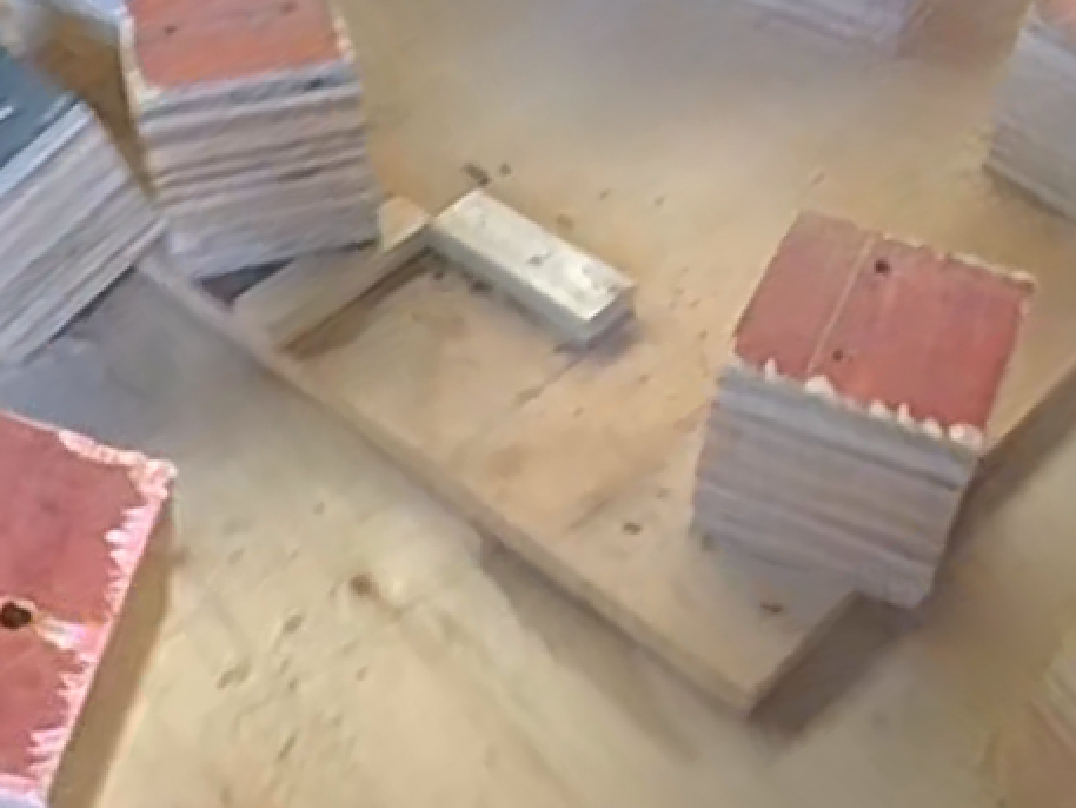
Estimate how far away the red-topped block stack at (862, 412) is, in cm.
57.0
